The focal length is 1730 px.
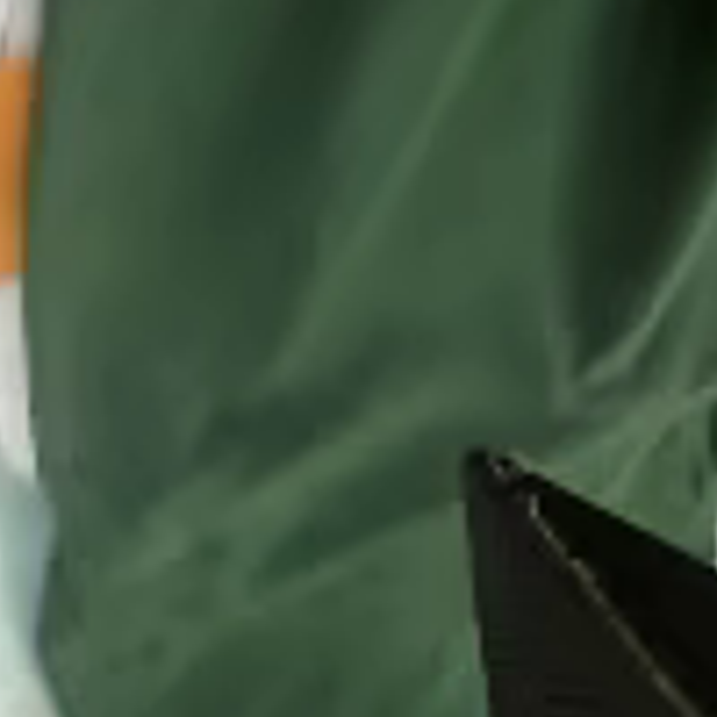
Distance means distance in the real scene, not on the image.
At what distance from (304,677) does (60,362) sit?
0.131 m

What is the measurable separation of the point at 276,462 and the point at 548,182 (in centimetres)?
7.6

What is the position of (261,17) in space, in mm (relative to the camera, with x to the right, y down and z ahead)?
(-14, -49, 248)

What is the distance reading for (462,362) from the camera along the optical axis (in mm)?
337

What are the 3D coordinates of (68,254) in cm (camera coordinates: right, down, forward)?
(-4.2, -1.5, 24.7)

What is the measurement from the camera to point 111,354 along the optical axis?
264mm

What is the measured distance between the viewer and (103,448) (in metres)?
0.275

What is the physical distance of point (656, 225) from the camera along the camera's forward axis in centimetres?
34.9

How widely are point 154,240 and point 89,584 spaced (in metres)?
0.068

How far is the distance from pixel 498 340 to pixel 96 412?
0.101 m

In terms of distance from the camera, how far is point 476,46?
0.945ft

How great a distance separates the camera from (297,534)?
32.5 centimetres

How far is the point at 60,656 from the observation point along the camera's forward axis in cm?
30.0

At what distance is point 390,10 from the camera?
0.261 meters

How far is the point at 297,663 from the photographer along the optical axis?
360 mm

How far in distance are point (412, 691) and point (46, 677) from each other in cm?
12.2

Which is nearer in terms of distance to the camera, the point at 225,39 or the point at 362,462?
the point at 225,39

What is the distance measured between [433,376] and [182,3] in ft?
0.376

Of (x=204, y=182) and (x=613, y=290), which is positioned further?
(x=613, y=290)

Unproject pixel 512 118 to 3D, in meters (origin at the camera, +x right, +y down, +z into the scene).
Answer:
(0.027, -0.043, 0.311)
